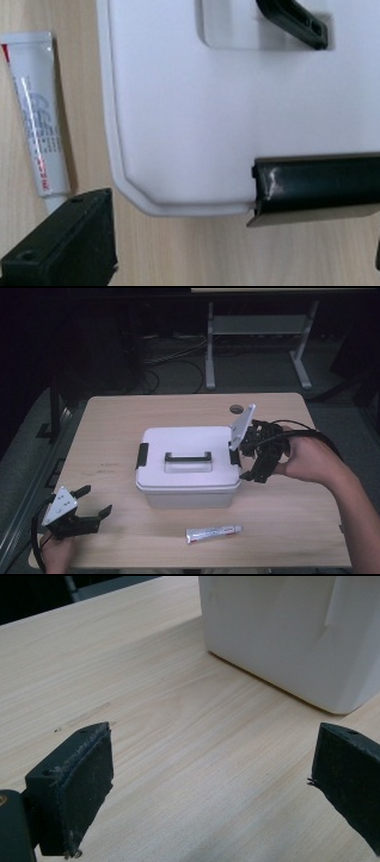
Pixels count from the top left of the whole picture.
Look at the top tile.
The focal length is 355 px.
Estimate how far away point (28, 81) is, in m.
0.248
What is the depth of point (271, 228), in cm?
29.9
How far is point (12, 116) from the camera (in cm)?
25.6
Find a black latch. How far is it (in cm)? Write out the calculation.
Pixel: (328, 187)
Edges: (320, 156), (327, 207)
Size in pixels = √((327 - 320)² + (207 - 156)²) = 51 px
Physical size ≈ 2.2 cm
Depth = focal length × physical size / size in pixels = 355 × 2.2 / 51 = 15.3 cm
